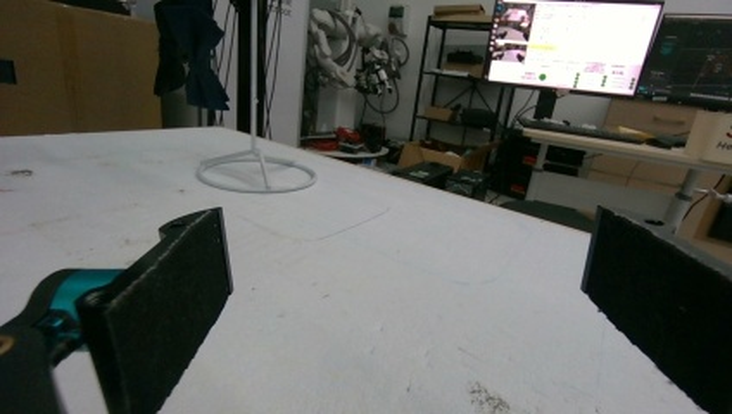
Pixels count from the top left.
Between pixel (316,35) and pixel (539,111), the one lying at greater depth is pixel (316,35).
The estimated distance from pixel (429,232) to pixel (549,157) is 2.36 metres.
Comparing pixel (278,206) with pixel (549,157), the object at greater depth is pixel (549,157).
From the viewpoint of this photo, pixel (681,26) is 1.38 metres away.
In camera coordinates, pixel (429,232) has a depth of 0.35 metres.
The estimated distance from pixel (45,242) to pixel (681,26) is 1.92 metres.
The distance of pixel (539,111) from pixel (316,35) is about 1.64 metres.
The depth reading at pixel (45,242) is 0.25 metres.
